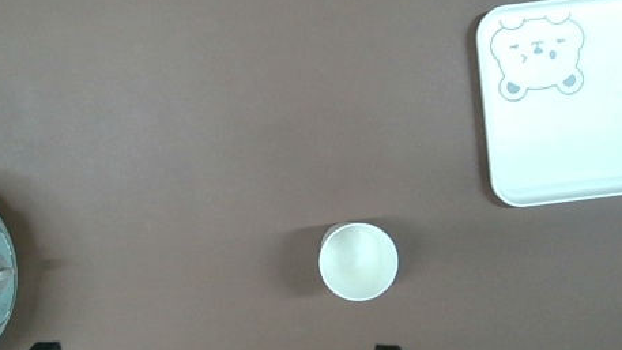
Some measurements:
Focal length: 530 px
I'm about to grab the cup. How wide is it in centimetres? Approximately 7.8 centimetres.
